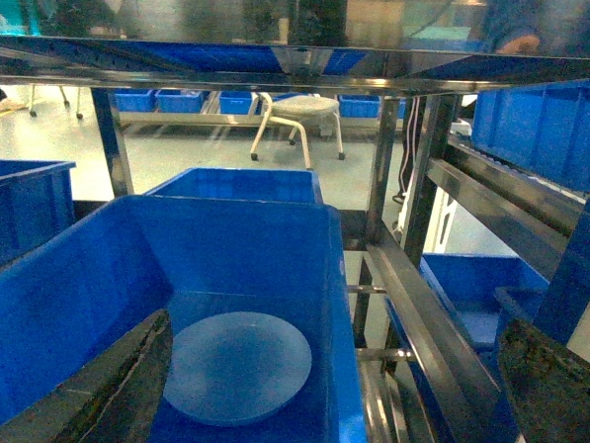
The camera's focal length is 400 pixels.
Prompt: What's the z-distance of the spot at (379, 195) from the camera? Round it. Write numbers in words.
Response: One hundred two centimetres.

Prompt: Does the gap between the lens and the spot at (338, 233) exceed 76 centimetres? Yes or no?
Response: No.

Prompt: Can you tell if the spot at (194, 356) is closer to the camera than the spot at (356, 421)? Yes or no?
Response: No.

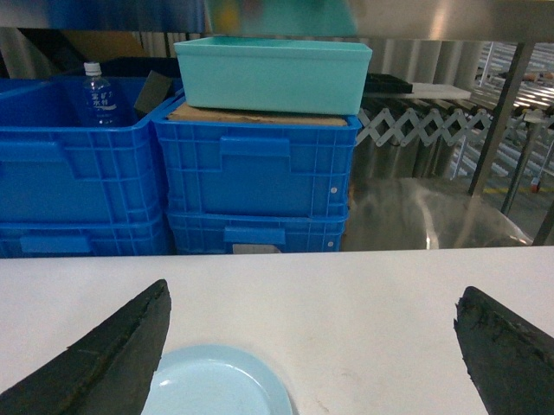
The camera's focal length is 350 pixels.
Prompt: What's the z-distance of the spot at (77, 352) from the camera? Round it. Write numbers in words.
Response: Seven centimetres.

Prompt: Does the gap between the lens and the spot at (135, 220) exceed 100 centimetres? Yes or no?
Response: No.

Prompt: Can you tell if the spot at (79, 271) is closer to the camera than the spot at (399, 387)? Yes or no?
Response: No.

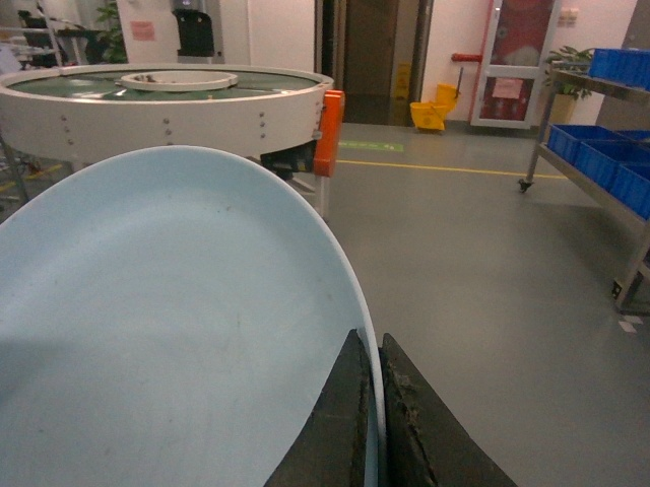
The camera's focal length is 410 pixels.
Prompt: What's the z-distance of the spot at (83, 259) from the camera? Round it. Write numbers in words.
Response: Fifteen centimetres.

Prompt: Does the gap between the lens and the spot at (300, 275) exceed 9.4 centimetres? Yes or no?
Response: Yes.

Prompt: Can you tell if the spot at (98, 271) is closer to the camera than the spot at (332, 98)? Yes or no?
Response: Yes.

